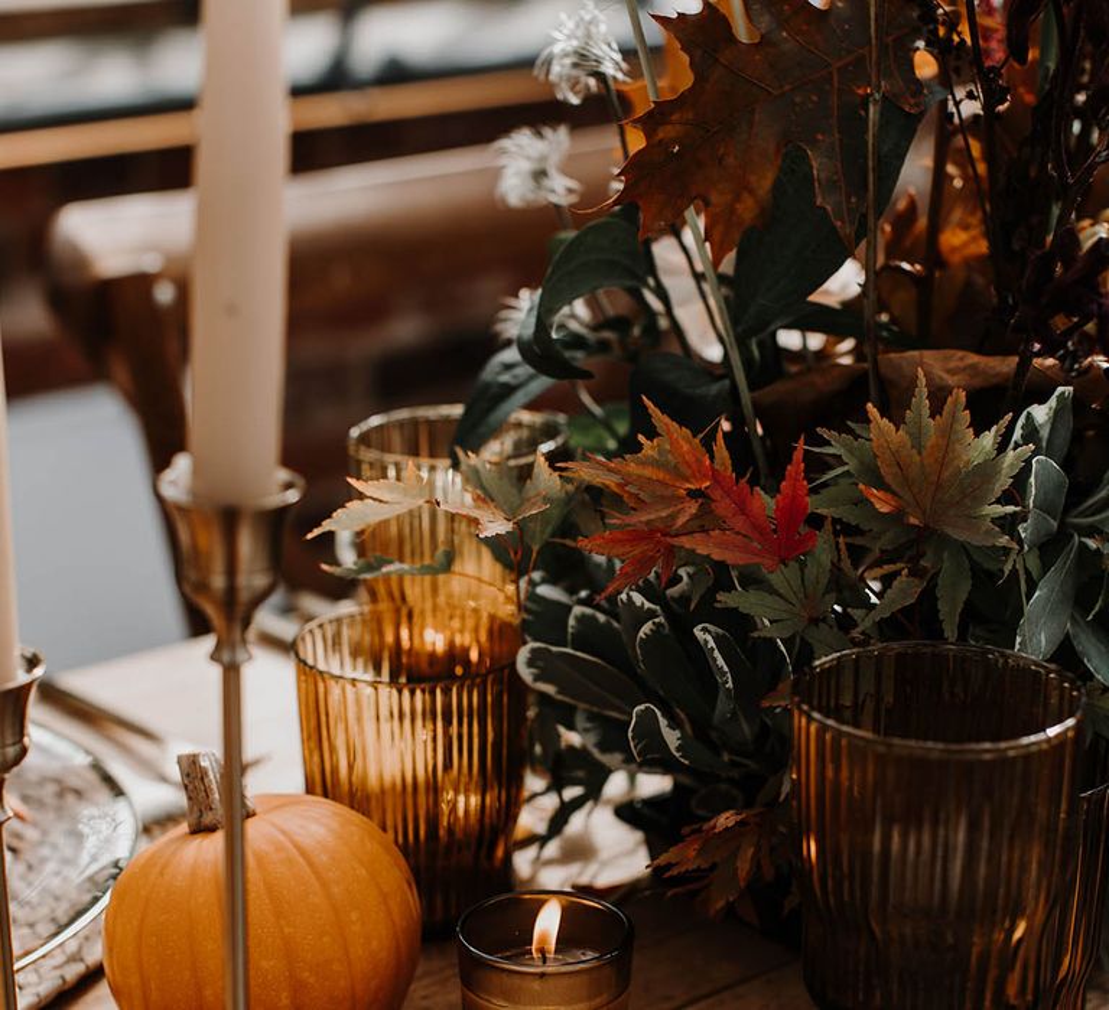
How wide does the wooden chair measure? (in cm)
Answer: 36.6
whats closer to the camera the amber ribbed glass votive near (934, 826) or the wooden chair
Answer: amber ribbed glass votive
Quick one: is the amber ribbed glass votive near (934, 826) under 5 cm wide? Write 1 for yes and 0 for no.
Answer: 0
